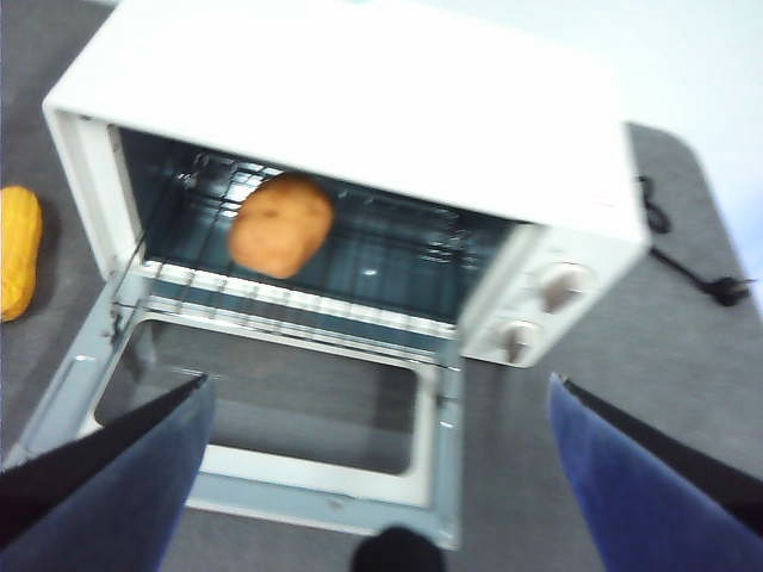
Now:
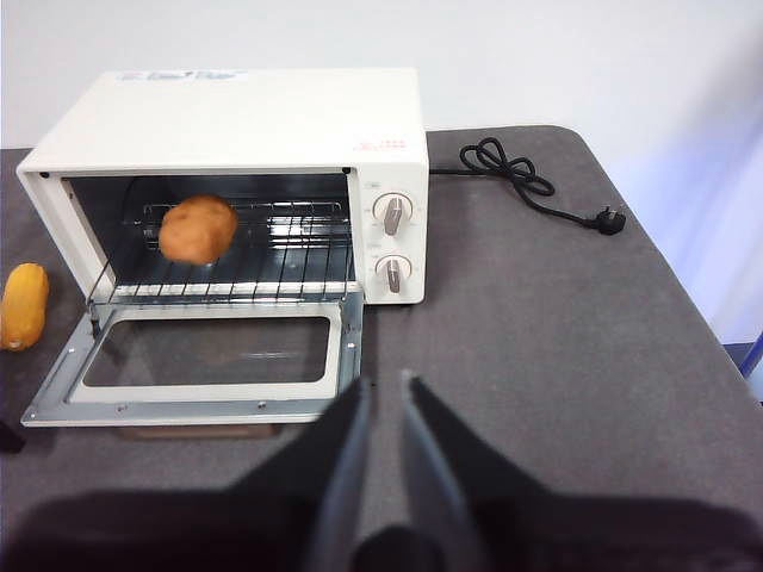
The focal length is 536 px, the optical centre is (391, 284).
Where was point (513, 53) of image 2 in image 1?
[667, 40]
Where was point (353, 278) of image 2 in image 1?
[449, 318]
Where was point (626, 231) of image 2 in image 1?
[743, 307]
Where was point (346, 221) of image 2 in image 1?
[451, 233]
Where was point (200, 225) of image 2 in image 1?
[293, 232]
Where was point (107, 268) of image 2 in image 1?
[141, 247]
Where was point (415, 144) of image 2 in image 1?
[625, 208]
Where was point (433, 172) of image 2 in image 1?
hidden
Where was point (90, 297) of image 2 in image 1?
[108, 277]
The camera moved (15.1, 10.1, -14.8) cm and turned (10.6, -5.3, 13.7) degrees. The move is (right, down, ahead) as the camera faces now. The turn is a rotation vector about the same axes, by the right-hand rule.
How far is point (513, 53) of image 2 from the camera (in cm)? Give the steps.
Match in image 1: (667, 40)
Lens distortion: small
Corrected for the turn = (667, 40) rotated by (-10.6, 5.3, -13.7) degrees = (655, 82)
Shift in x = 655 − 513 = 142 px
Pixels from centre = 655 − 391 = 264 px
Depth = (focal length × move right − pixels from centre × move ahead) / shift = (536 × 15.1 − 264 × (-14.8)) / 142 = (8093.6 − (-3907.2)) / 142 = 12000.8 / 142 = 84.5 cm
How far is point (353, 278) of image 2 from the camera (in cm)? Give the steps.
Match in image 1: (449, 318)
Lens distortion: small
Corrected for the turn = (449, 318) rotated by (-10.6, 5.3, -13.7) degrees = (521, 399)
Shift in x = 521 − 353 = 168 px
Pixels from centre = 521 − 391 = 130 px
Depth = (focal length × move right − pixels from centre × move ahead) / shift = (536 × 15.1 − 130 × (-14.8)) / 168 = (8093.6 − (-1924)) / 168 = 10017.6 / 168 = 59.6 cm
